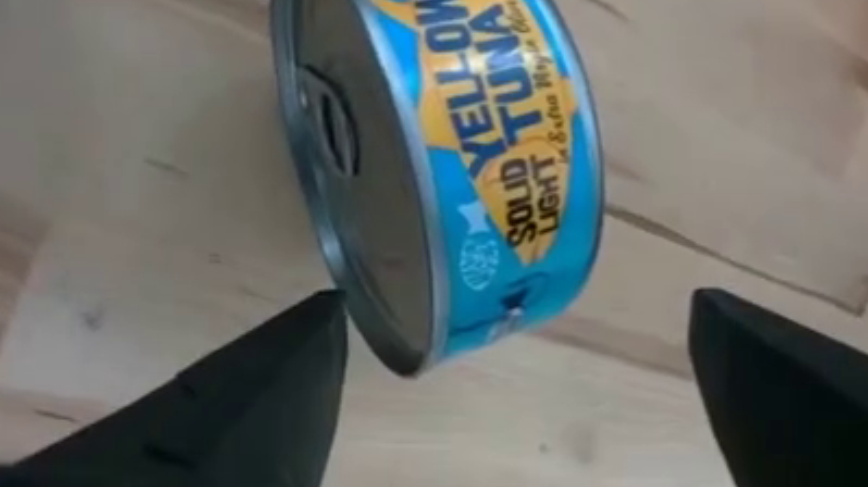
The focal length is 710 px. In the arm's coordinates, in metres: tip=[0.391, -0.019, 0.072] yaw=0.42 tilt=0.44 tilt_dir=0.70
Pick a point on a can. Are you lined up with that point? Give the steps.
Can: at (436, 98)
Going straight down, the gripper lands at: (504, 299)
Error right in the image ≈ -0.011 m
Error up in the image ≈ 0.034 m
Image right, in the arm's axes = (cos(yaw), sin(yaw)) = (cos(0.42), sin(0.42)) = (0.913, 0.408)
Image up, in the arm's axes = (-sin(yaw), cos(yaw)) = (-0.408, 0.913)
Move = error right × image right + error up × image up = -0.011 × (0.913, 0.408) + 0.034 × (-0.408, 0.913) = (-0.024, 0.027) m
New position = tip + move = (0.391, -0.019) + (-0.024, 0.027) = (0.367, 0.008) m
Distance to move = √((-0.024)² + 0.027²) = 0.036 m
Lined up (within 0.02 m)? 0.036 ≥ 0.02, so no
